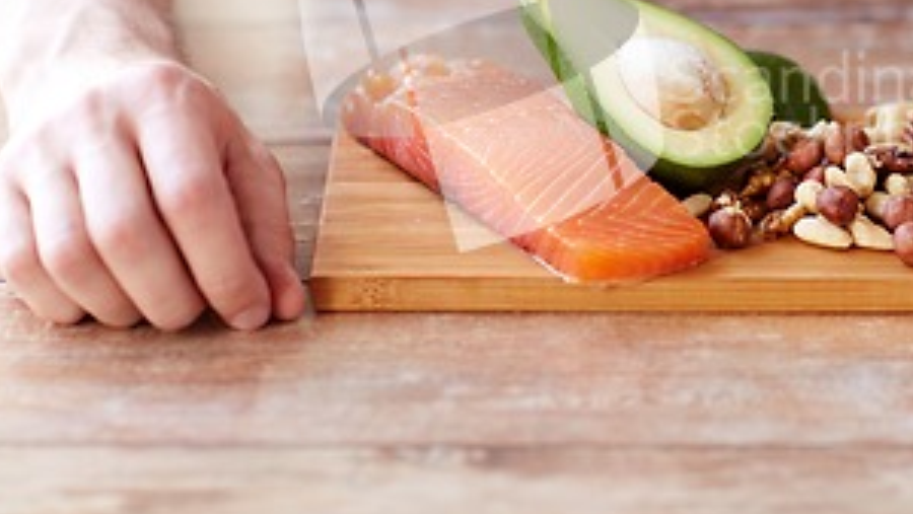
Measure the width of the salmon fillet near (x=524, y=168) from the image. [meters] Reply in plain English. About 0.06 m, judging by the image.
